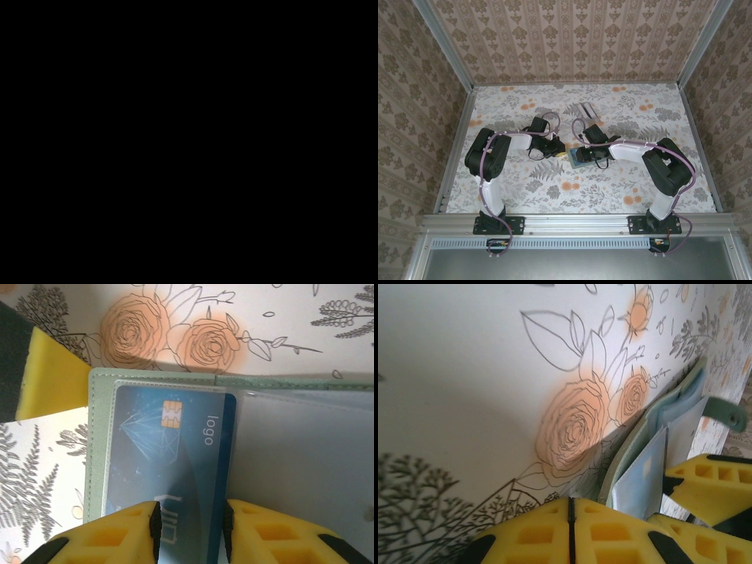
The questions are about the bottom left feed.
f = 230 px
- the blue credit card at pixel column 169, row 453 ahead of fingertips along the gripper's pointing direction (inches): 0.4
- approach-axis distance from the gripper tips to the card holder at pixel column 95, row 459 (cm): 2.7
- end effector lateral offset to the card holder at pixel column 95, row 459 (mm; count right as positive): -47
